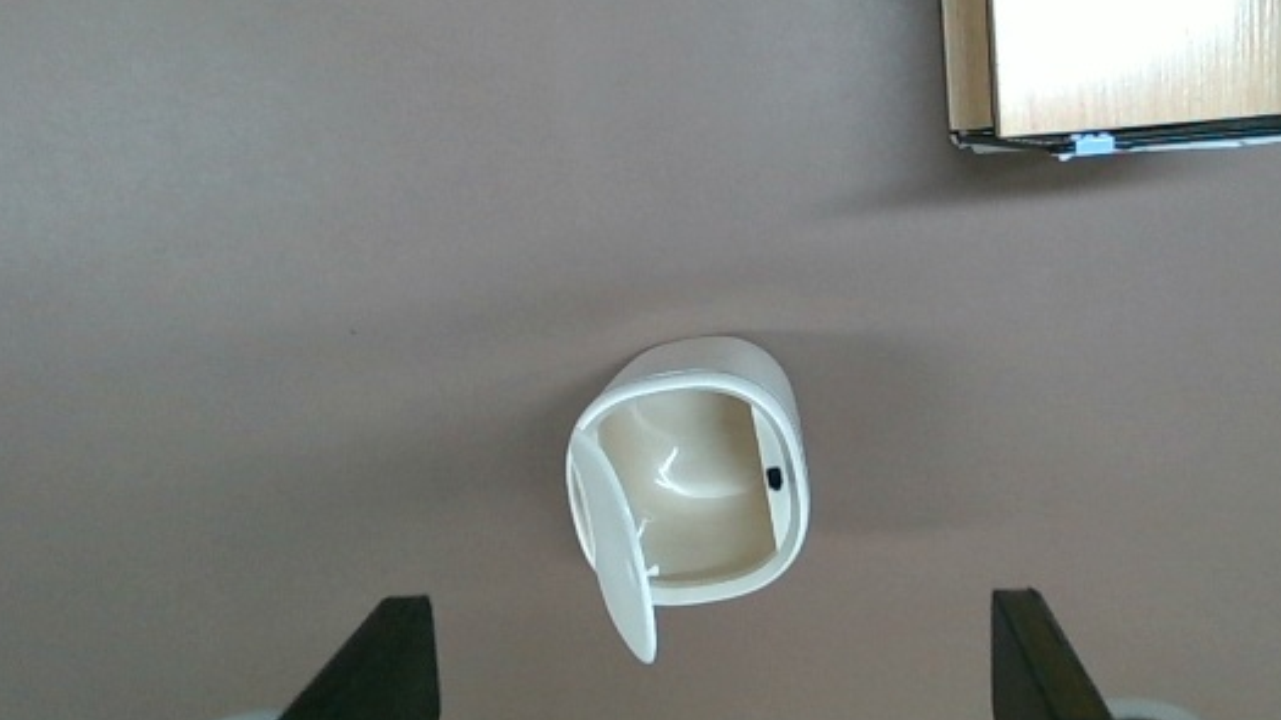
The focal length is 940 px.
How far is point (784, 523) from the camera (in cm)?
52.6
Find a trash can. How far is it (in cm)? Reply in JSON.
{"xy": [723, 491], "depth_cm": 64.9}
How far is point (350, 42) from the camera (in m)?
0.626
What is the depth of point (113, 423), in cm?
66.7
